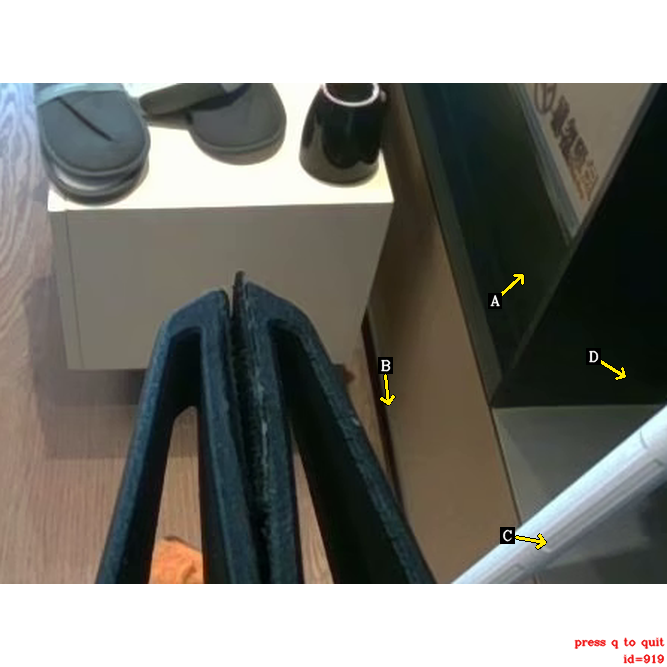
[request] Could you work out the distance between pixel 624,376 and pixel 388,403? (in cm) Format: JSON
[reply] {"estimate_cm": 43.2}
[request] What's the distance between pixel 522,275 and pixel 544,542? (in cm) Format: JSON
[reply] {"estimate_cm": 26.9}
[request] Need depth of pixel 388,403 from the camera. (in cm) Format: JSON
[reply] {"estimate_cm": 133.3}
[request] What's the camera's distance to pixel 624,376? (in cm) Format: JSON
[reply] {"estimate_cm": 95.2}
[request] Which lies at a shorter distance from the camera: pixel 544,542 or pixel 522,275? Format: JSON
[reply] {"estimate": "pixel 544,542"}
